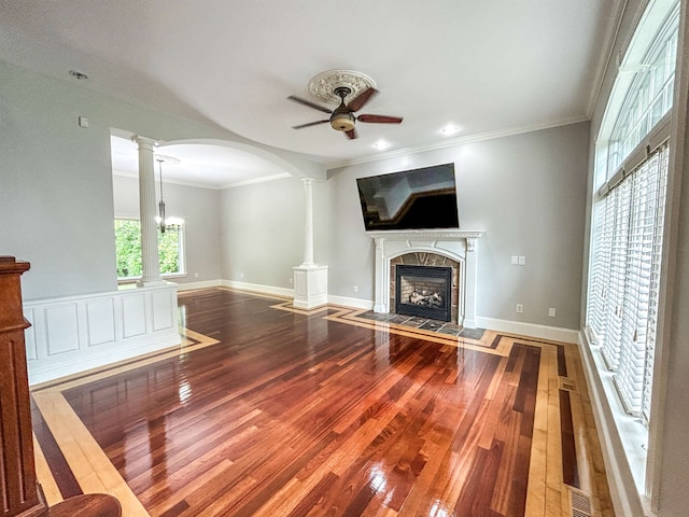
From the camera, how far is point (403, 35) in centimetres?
217

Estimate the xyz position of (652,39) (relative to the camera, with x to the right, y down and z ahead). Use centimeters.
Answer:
(171, -121, 167)

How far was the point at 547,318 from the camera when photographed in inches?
154

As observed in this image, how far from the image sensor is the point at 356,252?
570cm

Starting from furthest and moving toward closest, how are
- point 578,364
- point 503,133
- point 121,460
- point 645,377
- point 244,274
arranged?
1. point 244,274
2. point 503,133
3. point 578,364
4. point 121,460
5. point 645,377

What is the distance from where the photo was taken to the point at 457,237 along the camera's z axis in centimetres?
449

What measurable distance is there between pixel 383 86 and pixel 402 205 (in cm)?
224

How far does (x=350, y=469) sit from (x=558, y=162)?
4128mm

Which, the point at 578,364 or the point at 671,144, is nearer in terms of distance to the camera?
the point at 671,144

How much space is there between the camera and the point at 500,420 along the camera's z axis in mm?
2189

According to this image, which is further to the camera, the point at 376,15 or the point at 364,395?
the point at 364,395

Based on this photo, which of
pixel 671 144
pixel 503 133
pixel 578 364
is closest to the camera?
pixel 671 144

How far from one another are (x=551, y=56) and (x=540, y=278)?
102 inches

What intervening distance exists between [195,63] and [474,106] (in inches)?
110

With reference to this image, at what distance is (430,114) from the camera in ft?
11.6

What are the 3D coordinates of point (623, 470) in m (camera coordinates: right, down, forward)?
(1.29, 0.98, 1.39)

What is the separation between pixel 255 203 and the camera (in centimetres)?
759

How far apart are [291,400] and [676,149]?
263cm

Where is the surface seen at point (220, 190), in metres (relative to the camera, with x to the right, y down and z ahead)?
(-3.45, -1.90, 8.36)

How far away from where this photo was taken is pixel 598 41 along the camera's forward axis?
87.4 inches

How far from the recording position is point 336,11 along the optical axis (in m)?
1.95

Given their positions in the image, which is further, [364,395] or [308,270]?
[308,270]

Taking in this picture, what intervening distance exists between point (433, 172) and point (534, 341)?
8.73ft
